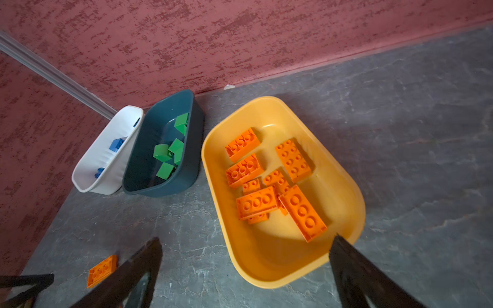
If the photo is trimmed a little at a time from the top, which of the orange lego @ (312,227) or the orange brick @ (247,141) gets cut off first?
Answer: The orange brick.
If this photo were flipped upside down, would the orange brick @ (247,141) appear below the orange lego @ (312,227)?
Answer: Yes.
After giving the photo a quarter turn to the right, is the gripper above or below the orange lego @ (312,227)?
Answer: Above.
